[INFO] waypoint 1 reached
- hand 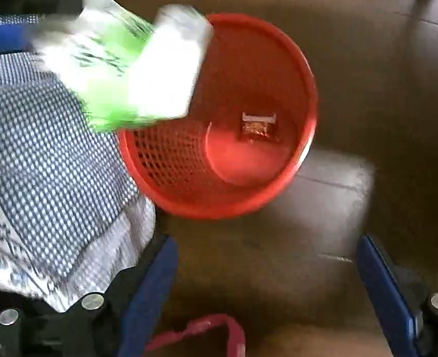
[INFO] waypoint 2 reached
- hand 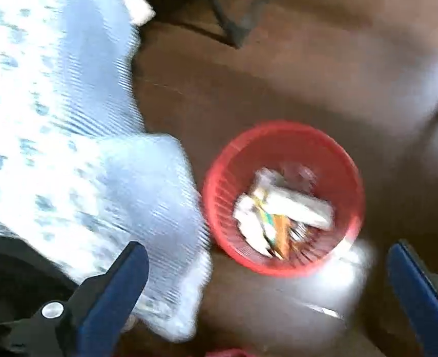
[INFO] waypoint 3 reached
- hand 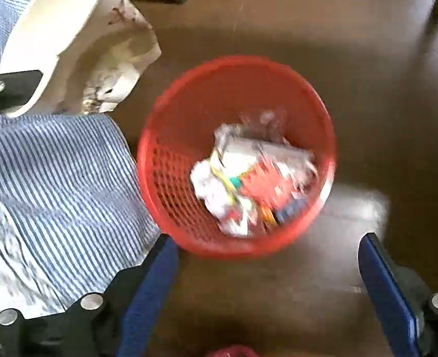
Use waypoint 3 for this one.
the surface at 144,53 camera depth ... 174 millimetres
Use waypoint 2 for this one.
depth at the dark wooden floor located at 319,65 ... 647 millimetres
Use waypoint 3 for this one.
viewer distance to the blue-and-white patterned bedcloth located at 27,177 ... 247 millimetres
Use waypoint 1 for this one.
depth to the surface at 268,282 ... 454 millimetres
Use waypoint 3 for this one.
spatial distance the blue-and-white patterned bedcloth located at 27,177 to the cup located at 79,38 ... 181 millimetres
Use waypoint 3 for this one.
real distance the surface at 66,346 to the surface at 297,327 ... 445 millimetres
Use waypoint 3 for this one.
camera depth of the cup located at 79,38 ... 117 millimetres
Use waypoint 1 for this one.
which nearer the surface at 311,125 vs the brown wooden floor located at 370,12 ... the surface at 311,125
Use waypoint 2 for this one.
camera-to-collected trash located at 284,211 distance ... 472 millimetres
